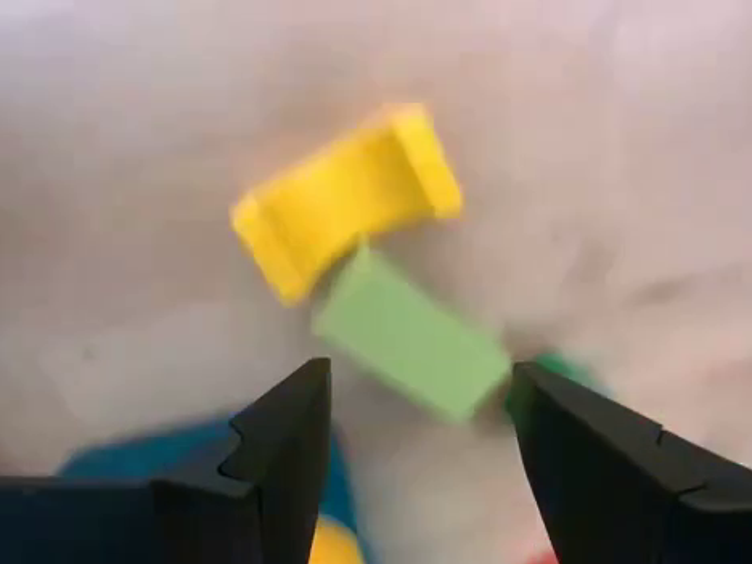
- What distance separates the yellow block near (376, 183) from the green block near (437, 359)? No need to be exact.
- 6 cm.
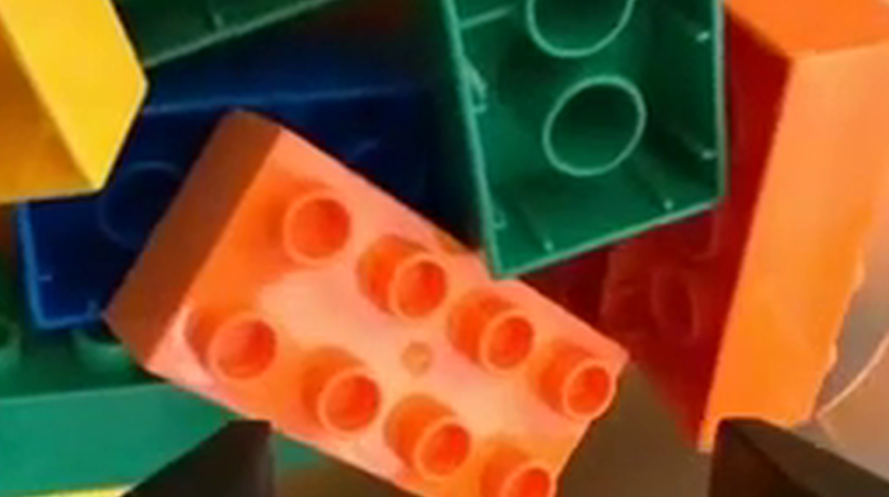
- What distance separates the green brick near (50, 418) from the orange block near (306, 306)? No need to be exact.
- 4 cm.
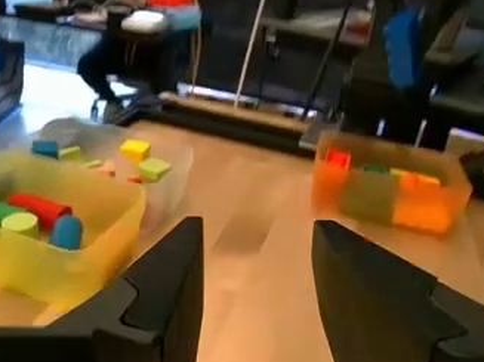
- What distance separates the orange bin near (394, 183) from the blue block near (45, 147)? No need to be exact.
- 41 cm.
